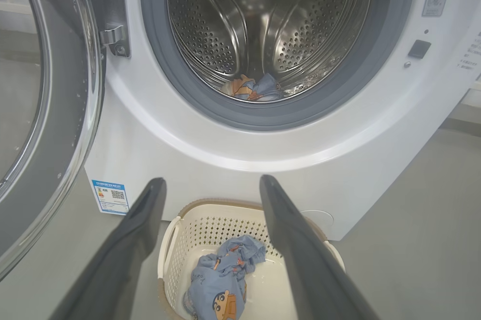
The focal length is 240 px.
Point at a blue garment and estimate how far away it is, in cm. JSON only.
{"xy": [213, 297], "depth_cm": 39.0}
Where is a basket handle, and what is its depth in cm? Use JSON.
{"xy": [167, 250], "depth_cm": 38.0}
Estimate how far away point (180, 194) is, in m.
0.48
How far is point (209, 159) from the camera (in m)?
0.43
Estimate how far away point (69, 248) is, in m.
0.48
